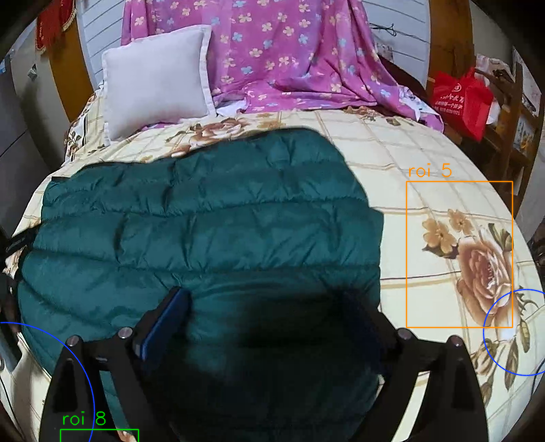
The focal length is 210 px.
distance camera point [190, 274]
roughly 11.3cm
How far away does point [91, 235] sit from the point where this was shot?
roughly 11.7cm
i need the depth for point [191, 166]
roughly 17.9cm
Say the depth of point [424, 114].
roughly 48.2cm
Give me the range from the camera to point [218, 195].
roughly 14.2cm
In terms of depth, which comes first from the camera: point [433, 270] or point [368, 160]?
point [433, 270]
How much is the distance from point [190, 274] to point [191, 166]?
roughly 11.1cm
